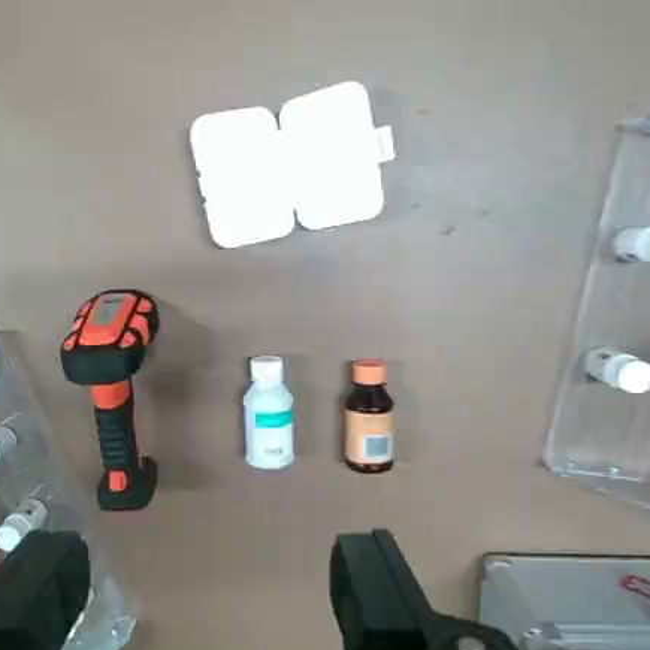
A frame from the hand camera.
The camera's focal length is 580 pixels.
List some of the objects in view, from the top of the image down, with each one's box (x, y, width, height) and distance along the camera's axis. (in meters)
orange black power drill: [61, 290, 99, 221], 0.460 m
white plastic bottle: [244, 356, 50, 113], 0.521 m
brown medicine bottle: [345, 360, 49, 114], 0.518 m

